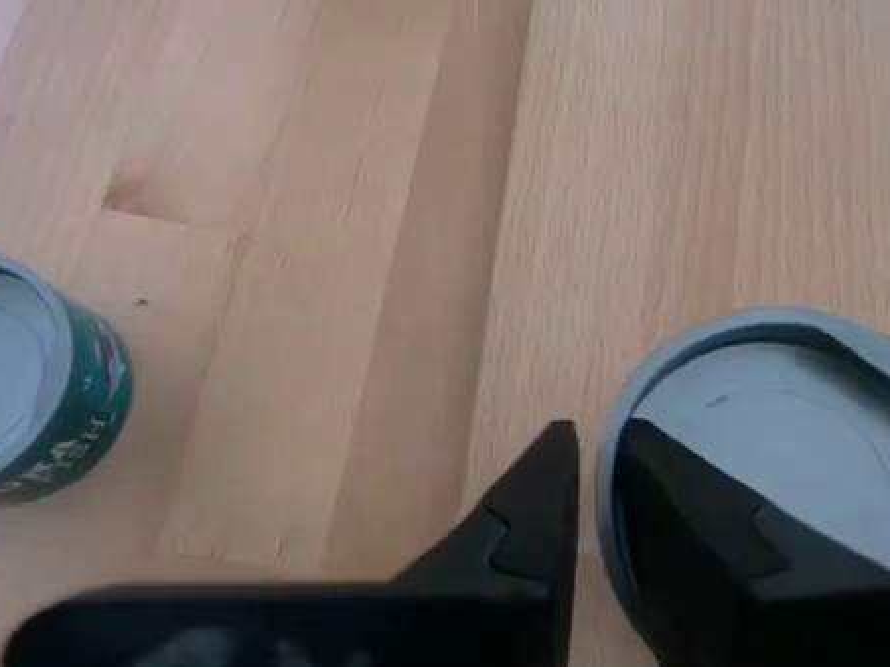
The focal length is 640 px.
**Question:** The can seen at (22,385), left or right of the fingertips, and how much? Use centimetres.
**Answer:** Left by 14.1 centimeters.

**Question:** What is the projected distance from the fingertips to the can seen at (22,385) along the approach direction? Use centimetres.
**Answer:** 5.1 centimeters.

